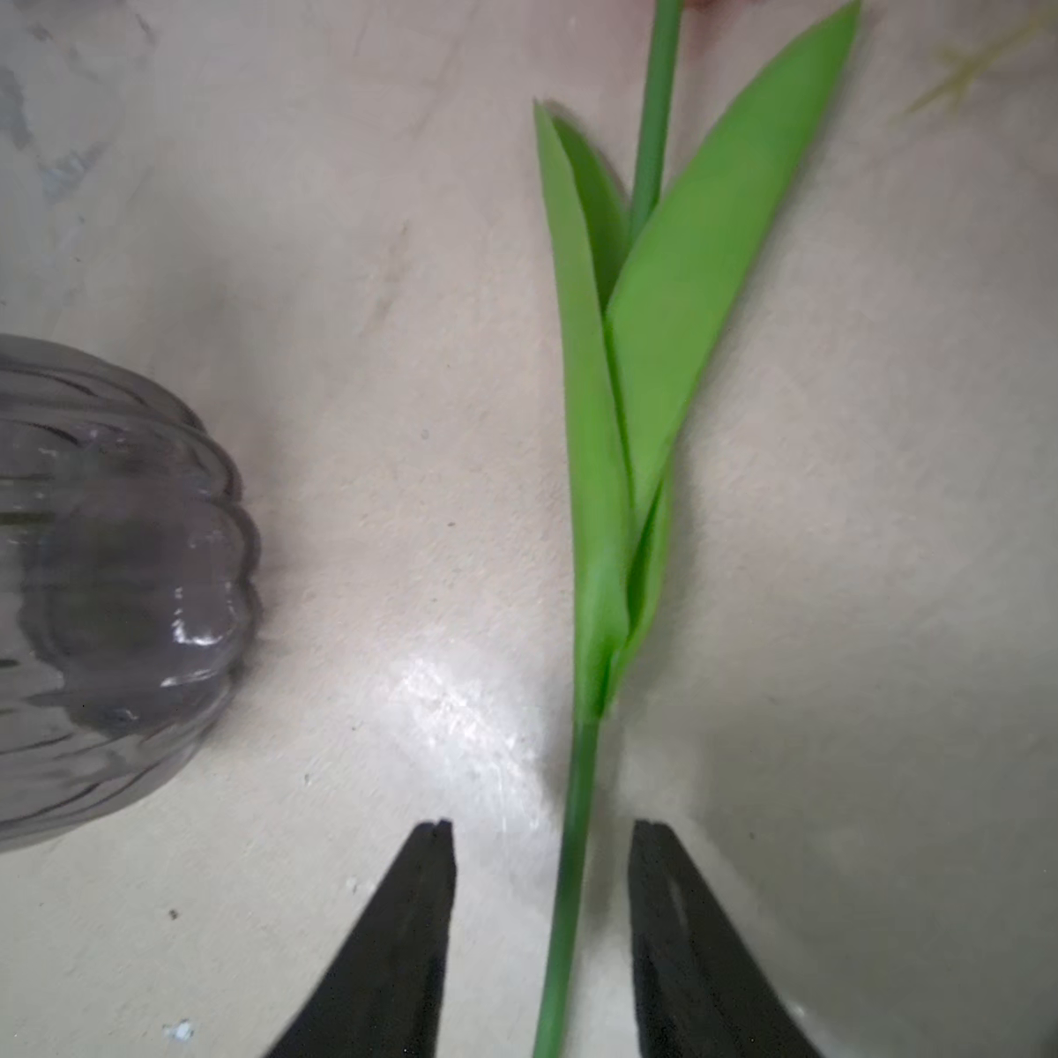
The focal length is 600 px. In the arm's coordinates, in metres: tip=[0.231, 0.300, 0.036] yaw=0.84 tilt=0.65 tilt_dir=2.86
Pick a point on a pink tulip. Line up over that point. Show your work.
Pink tulip: at (570, 880)
Going straight down, the gripper lands at: (574, 822)
Error right in the picture ≈ -0.001 m
Error up in the picture ≈ -0.011 m
Picture right, in the arm's axes = (cos(yaw), sin(yaw)) = (cos(0.84), sin(0.84)) = (0.667, 0.745)
Picture up, in the arm's axes = (-sin(yaw), cos(yaw)) = (-0.745, 0.667)
Move = error right * picture right + error up * picture up = -0.001 * (0.667, 0.745) + (-0.011) * (-0.745, 0.667) = (0.008, -0.008) m
Goal = tip + move = (0.231, 0.300) + (0.008, -0.008) = (0.239, 0.292) m
Length of the move = sqrt(0.008^2 + (-0.008)^2) = 0.011 m
Lined up before moving (within 0.02 m)? 0.011 < 0.02, so yes
